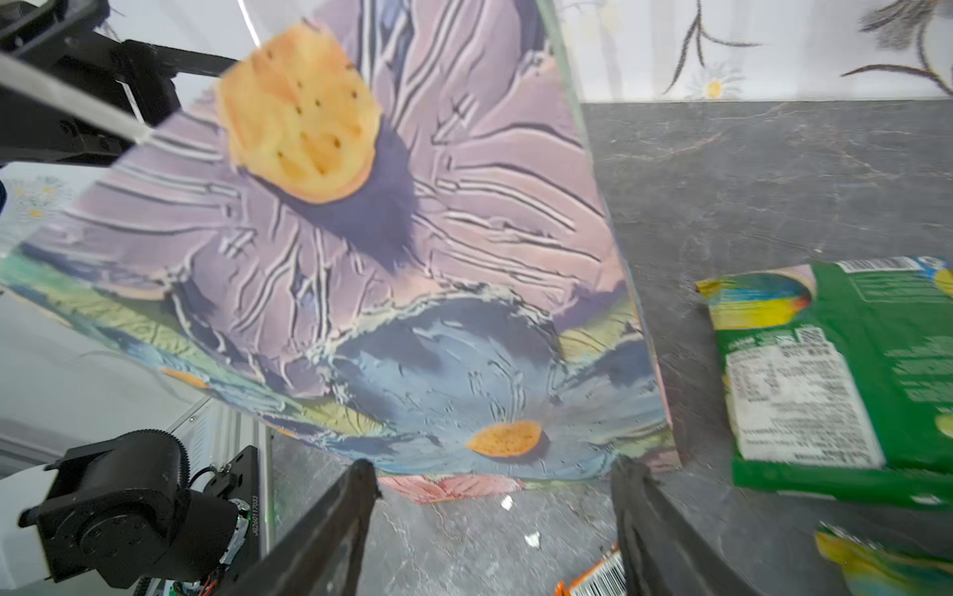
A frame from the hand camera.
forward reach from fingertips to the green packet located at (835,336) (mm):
100
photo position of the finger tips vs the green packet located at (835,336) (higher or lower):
lower
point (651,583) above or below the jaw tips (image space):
below
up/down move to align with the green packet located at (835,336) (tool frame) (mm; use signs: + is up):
-26
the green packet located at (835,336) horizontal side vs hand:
right
